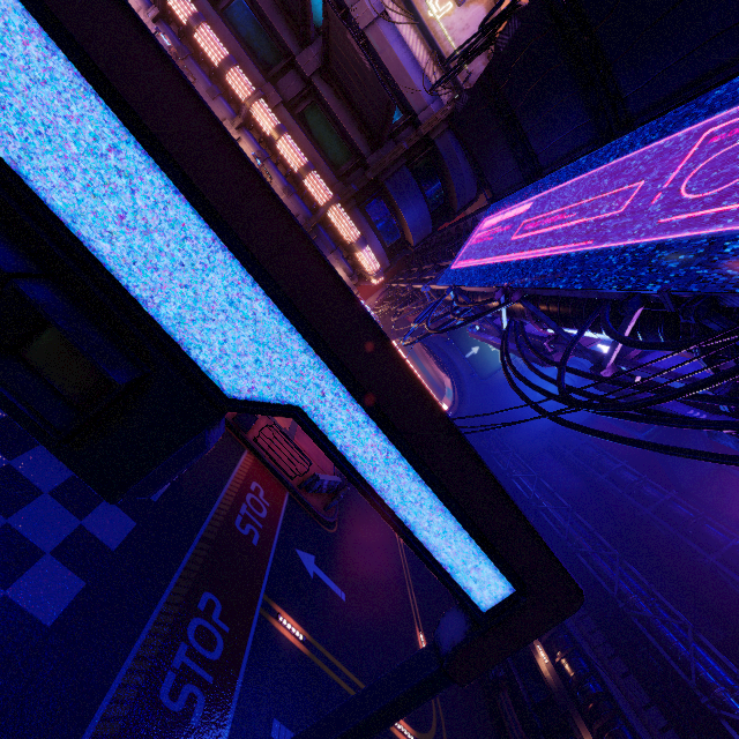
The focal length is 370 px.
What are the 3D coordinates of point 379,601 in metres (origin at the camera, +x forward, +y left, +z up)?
(16.66, -0.44, -10.44)

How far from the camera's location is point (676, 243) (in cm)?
547

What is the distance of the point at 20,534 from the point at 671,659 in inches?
1055

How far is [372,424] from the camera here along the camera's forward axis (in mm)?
1971

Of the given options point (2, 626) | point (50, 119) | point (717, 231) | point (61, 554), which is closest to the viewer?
point (50, 119)

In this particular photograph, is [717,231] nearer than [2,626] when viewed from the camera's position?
Yes

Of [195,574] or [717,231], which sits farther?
[195,574]

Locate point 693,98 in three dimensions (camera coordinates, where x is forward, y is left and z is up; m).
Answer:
(7.72, -6.77, 5.66)

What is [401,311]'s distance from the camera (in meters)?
24.0

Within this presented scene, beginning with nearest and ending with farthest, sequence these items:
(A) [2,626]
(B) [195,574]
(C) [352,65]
1. (A) [2,626]
2. (B) [195,574]
3. (C) [352,65]

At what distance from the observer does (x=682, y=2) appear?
7.09 meters

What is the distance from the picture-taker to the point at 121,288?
67.1 inches

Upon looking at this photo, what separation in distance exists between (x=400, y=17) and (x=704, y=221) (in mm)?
17255

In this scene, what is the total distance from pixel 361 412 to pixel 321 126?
19.6 metres

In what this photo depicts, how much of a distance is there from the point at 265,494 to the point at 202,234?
47.0 ft

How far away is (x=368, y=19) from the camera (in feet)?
52.4

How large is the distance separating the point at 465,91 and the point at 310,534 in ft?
61.6

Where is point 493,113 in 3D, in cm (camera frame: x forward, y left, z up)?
(1359, -457, 941)

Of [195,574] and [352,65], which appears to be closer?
[195,574]

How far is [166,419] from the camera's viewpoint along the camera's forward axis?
1831mm

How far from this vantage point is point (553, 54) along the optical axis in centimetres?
1019

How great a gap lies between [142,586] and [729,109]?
46.9ft

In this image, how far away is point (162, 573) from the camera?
8625mm
